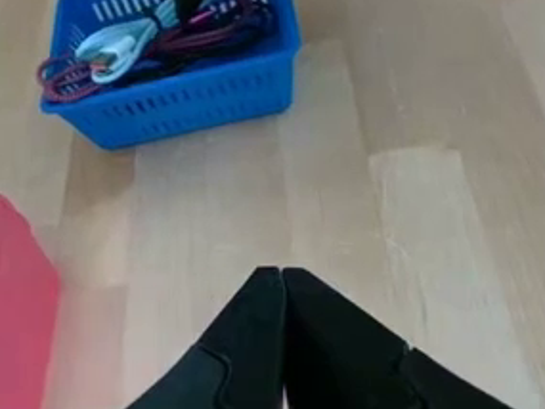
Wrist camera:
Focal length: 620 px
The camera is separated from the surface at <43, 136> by 0.415 m.
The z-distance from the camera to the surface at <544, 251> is 0.300 m.
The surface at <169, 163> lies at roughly 0.377 m from the camera.
